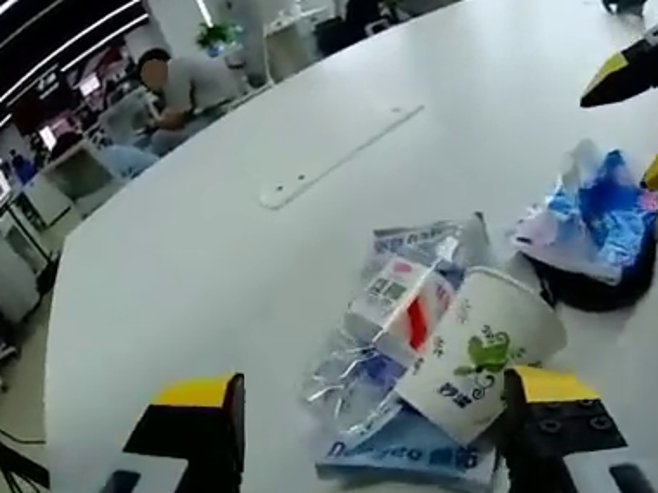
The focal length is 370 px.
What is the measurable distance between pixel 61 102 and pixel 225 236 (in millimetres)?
3118

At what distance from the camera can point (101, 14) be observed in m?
4.204

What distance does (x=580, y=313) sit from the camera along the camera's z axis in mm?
213

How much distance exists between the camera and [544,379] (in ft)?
0.306

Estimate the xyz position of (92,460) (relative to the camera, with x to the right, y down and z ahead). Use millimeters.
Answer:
(-250, 226, 274)

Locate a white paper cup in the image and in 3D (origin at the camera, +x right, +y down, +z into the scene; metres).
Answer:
(480,357), at (0.072, 0.055, 0.162)

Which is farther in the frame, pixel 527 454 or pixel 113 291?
pixel 113 291

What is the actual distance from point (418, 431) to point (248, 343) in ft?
0.579

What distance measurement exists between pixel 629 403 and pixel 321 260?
298mm

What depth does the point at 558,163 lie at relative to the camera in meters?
0.330

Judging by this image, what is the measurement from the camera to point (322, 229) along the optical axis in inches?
15.85

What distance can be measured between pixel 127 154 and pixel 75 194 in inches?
15.45

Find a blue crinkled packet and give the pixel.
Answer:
(591, 210)

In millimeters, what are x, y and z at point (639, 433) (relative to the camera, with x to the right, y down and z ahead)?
(180, 118, 137)

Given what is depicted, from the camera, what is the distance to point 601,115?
1.162 feet

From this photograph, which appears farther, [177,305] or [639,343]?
[177,305]

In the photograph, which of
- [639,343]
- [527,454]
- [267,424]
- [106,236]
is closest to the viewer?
[527,454]

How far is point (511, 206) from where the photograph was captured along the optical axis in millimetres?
315

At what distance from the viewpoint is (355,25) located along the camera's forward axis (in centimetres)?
231.4

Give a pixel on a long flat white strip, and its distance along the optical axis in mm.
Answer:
[336, 154], 518 mm

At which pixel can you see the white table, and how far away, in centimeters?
(206,262), 44.6 centimeters
